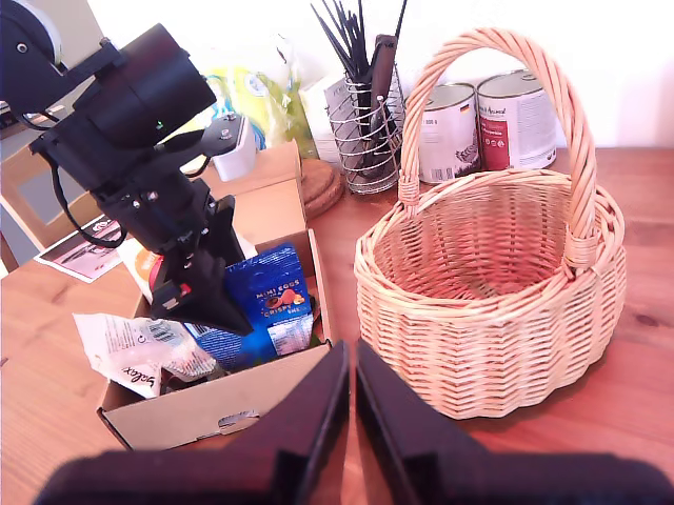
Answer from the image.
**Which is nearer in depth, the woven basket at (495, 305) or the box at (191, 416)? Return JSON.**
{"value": "woven basket"}

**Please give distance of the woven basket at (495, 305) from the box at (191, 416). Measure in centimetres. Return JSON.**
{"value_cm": 26.6}

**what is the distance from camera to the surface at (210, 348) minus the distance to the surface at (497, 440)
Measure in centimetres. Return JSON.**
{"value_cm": 6.7}

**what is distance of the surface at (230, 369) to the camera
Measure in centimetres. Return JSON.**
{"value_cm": 43.6}

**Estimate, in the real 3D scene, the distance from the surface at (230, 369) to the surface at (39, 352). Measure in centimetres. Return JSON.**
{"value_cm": 32.2}

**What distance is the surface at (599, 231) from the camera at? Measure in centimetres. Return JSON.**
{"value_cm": 34.7}

